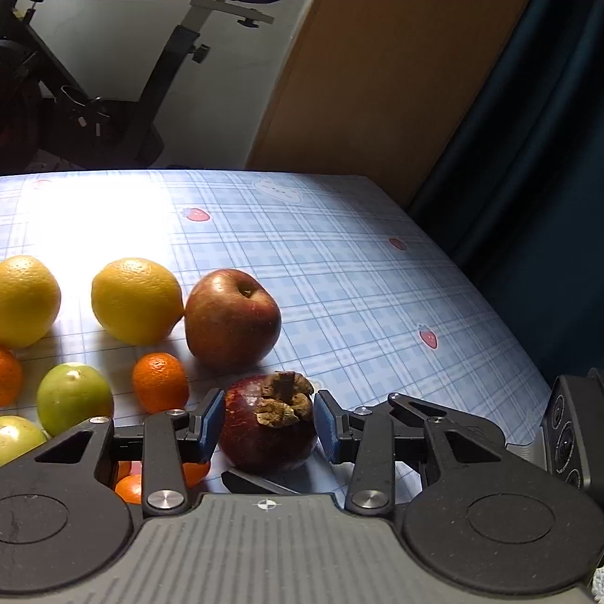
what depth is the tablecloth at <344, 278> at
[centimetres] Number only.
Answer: 34.6
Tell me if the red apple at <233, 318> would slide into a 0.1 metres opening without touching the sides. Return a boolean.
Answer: true
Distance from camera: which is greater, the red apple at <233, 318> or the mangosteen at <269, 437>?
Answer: red apple
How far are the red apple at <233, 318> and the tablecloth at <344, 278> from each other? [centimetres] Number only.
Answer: 18.3
